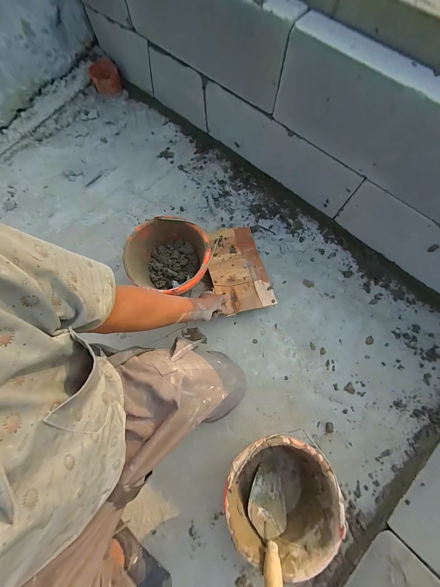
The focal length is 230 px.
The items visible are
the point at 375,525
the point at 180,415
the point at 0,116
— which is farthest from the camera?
the point at 0,116

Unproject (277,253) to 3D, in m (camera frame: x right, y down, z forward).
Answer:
(0.205, -0.141, 0.819)

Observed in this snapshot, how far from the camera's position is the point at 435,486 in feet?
1.79

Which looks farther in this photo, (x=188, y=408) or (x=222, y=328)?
(x=222, y=328)

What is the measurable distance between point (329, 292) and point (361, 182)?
1.103 feet

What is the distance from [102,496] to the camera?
0.34 m

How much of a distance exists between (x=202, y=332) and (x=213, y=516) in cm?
48.5

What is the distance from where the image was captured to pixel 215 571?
22.83 inches

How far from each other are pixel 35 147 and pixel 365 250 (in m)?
1.31

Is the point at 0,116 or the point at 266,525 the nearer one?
the point at 266,525

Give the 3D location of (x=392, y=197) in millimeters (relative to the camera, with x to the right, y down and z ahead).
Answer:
(459, -256, 613)

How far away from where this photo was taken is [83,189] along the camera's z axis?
2.873 feet

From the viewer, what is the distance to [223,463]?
639 millimetres

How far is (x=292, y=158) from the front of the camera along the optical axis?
74.5 cm

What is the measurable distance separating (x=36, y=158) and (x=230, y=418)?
1.21 metres

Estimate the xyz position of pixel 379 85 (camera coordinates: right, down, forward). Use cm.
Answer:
(31.7, -41.2, 45.8)

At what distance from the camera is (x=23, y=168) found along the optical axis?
903 millimetres

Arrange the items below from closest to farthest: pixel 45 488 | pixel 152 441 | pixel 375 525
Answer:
1. pixel 45 488
2. pixel 152 441
3. pixel 375 525

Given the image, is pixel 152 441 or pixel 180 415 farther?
pixel 180 415

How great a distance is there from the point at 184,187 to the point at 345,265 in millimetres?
656

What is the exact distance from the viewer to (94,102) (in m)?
0.95

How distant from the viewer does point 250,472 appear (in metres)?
0.61

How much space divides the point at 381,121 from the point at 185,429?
0.79 meters
